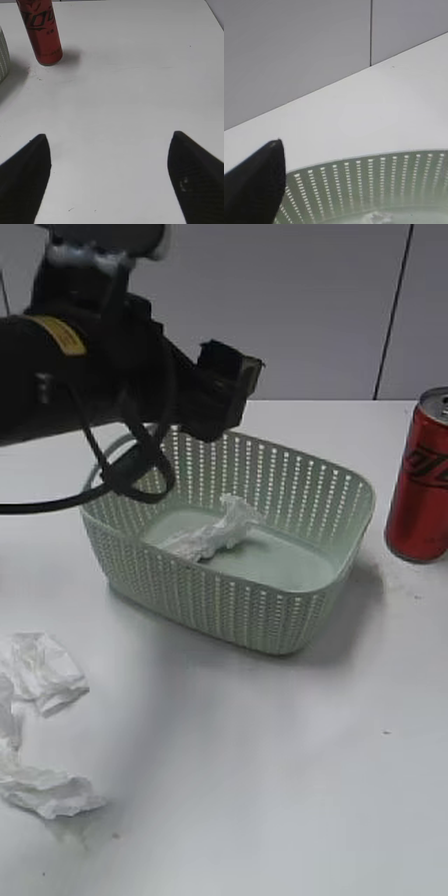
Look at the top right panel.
TCP vertical move in camera frame for the wad @ (374, 222) ... down
lateral move to align with the wad @ (374, 222) (millimeters; positive means right) ... 10
fingertip approach distance the wad @ (374, 222) (millimeters) ... 126
